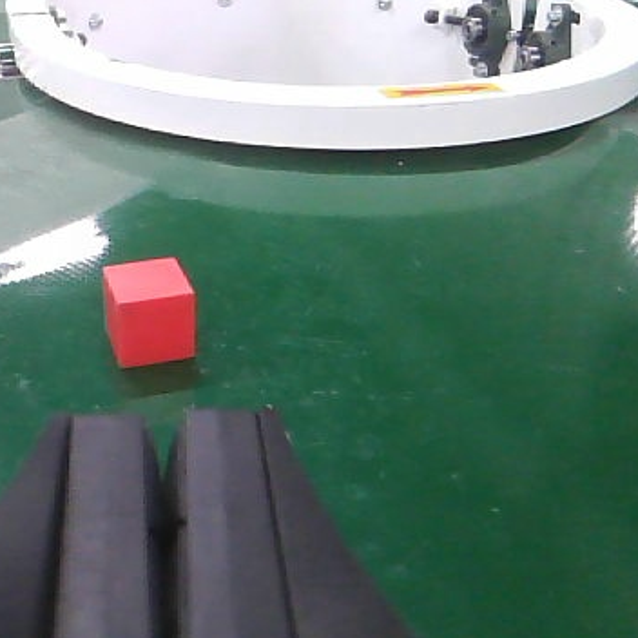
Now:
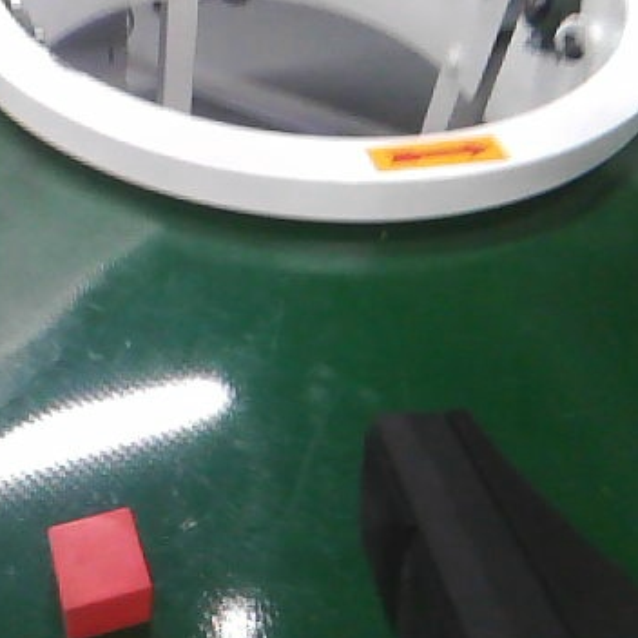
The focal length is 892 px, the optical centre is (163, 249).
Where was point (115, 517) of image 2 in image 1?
[164, 261]
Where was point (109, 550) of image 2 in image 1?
[158, 274]
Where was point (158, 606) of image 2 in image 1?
[202, 349]
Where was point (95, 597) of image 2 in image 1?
[144, 298]
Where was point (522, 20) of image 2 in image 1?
hidden
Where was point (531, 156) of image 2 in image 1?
[527, 92]
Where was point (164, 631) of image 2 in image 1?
[207, 363]
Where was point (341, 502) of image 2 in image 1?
[370, 297]
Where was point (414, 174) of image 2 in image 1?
[421, 100]
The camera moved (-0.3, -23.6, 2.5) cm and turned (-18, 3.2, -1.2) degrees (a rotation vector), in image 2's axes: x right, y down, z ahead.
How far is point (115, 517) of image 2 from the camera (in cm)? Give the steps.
Match in image 1: (164, 261)
Lens distortion: small
Without the rotation = (164, 261) rotated by (18, -3.2, 1.2) degrees = (115, -28)
Parallax in y = -28 - 517 = -545 px
Pixels from centre = -28 - 249 = -277 px
Depth = (focal length * move down - pixels from centre * move ahead) / parallax = (892 * (-23.6) - (-277) * 2.5) / (-545) = (-21051.2 - (-692.5)) / (-545) = -20358.7 / (-545) = 37.4 cm
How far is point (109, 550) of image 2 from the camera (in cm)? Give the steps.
Match in image 1: (158, 274)
Lens distortion: small
Without the rotation = (158, 274) rotated by (18, -3.2, 1.2) degrees = (109, -14)
Parallax in y = -14 - 550 = -564 px
Pixels from centre = -14 - 249 = -263 px
Depth = (focal length * move down - pixels from centre * move ahead) / parallax = (892 * (-23.6) - (-263) * 2.5) / (-564) = (-21051.2 - (-657.5)) / (-564) = -20393.7 / (-564) = 36.2 cm
